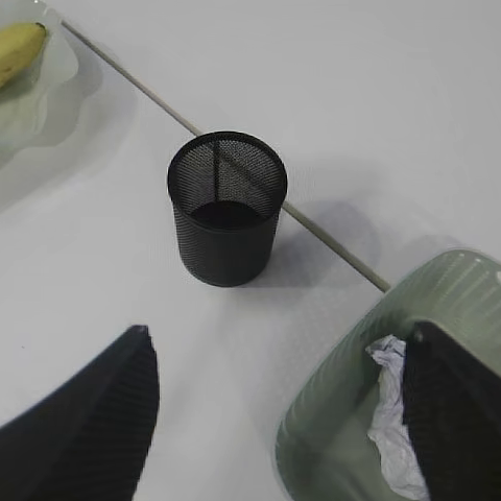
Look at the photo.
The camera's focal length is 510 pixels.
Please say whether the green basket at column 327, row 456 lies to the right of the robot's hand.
Yes.
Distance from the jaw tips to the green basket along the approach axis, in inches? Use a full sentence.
The axial distance from the jaws to the green basket is 6.3 inches.
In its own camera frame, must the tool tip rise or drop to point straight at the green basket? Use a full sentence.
To aim directly at the green basket, the end effector must shift, in its own camera frame, down.
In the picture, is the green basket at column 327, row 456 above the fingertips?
No.
